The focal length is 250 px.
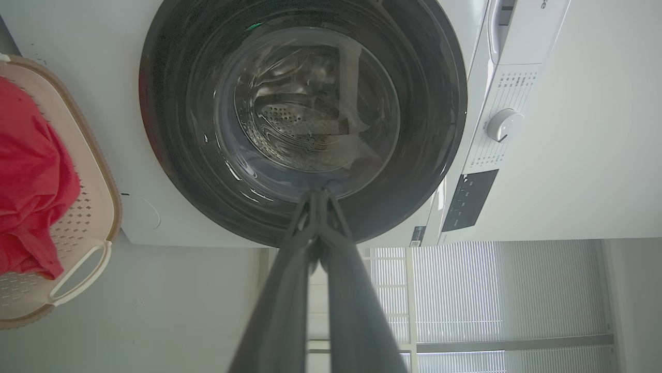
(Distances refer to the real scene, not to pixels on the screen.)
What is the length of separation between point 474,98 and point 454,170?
13.4cm

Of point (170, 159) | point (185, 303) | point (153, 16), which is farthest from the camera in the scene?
point (185, 303)

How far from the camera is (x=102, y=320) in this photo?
0.551 meters

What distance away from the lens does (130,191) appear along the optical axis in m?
0.512

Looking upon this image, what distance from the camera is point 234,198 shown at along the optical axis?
1.526 ft

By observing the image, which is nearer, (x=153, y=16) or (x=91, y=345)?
(x=153, y=16)

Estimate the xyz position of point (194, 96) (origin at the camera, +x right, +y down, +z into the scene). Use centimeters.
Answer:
(-20.0, -12.4, 37.2)

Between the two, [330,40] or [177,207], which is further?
[177,207]

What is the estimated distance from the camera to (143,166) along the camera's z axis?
18.69 inches

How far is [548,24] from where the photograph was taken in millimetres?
346

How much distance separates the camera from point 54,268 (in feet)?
1.114

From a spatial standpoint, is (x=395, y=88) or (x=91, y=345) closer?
(x=395, y=88)

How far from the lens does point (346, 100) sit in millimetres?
428

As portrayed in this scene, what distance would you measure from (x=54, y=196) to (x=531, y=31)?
727 mm

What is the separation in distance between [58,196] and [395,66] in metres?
0.548

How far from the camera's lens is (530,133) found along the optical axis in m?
0.473

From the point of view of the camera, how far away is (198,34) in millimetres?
326

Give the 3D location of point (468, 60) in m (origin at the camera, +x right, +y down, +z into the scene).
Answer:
(0.201, -0.171, 0.358)

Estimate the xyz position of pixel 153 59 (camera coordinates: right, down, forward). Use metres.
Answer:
(-0.240, -0.164, 0.337)

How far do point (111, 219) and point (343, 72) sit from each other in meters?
0.465

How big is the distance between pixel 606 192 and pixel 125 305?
1.211 metres

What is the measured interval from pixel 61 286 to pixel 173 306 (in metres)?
0.553

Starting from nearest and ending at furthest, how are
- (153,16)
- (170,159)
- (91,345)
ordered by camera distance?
(153,16) < (170,159) < (91,345)
